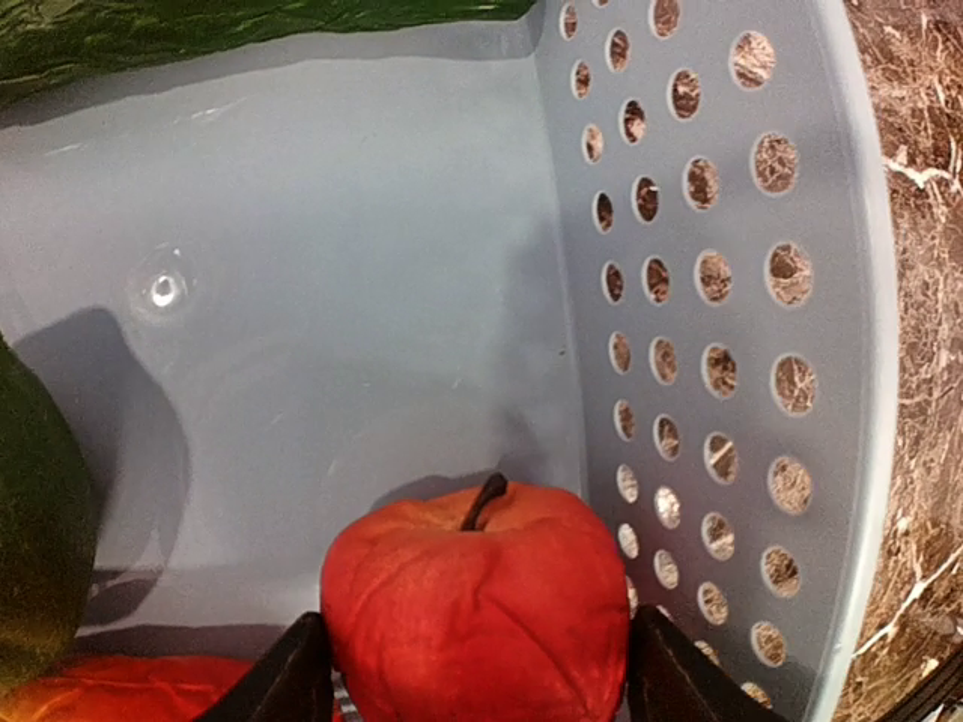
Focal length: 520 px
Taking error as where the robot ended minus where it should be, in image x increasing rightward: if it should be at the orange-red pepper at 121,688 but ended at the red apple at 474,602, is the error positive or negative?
positive
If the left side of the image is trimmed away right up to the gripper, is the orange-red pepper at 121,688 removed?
yes
